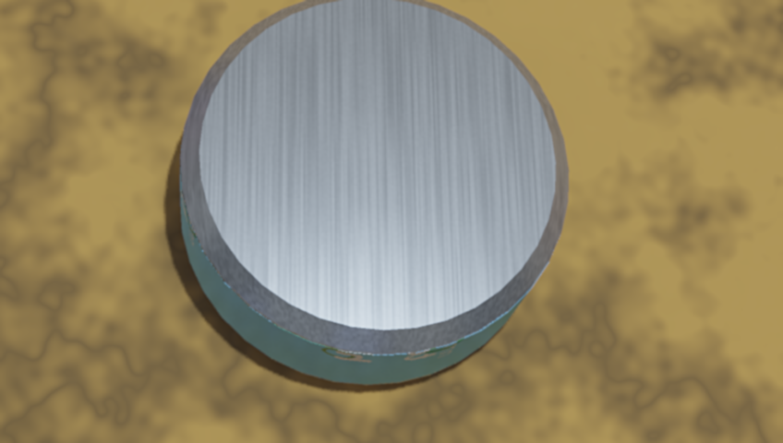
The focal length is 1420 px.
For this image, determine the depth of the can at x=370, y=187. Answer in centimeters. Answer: 30.2 centimetres.
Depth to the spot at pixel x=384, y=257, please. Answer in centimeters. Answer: 29.7 centimetres.
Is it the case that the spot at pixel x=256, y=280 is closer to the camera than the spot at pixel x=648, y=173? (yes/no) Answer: Yes.
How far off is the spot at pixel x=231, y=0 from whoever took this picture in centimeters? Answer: 35.2 centimetres.
